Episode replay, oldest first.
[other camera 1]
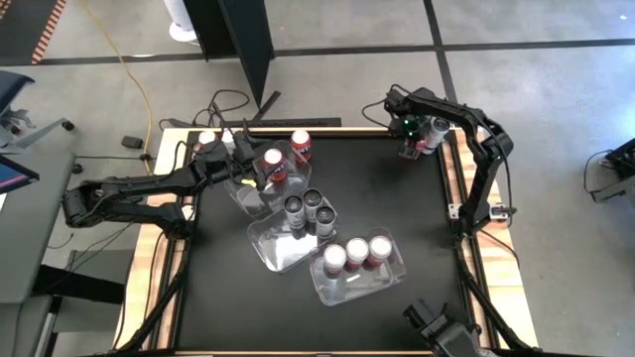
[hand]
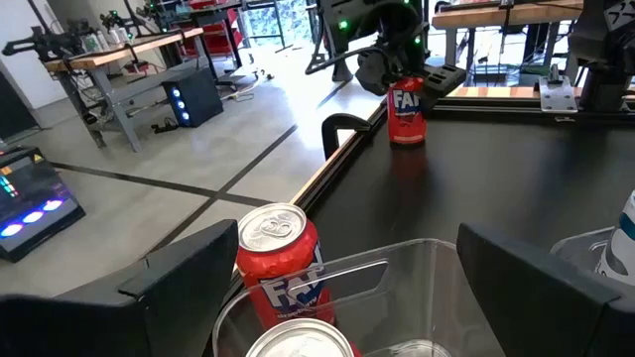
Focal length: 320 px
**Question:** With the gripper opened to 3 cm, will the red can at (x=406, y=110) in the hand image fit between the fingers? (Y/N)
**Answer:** N

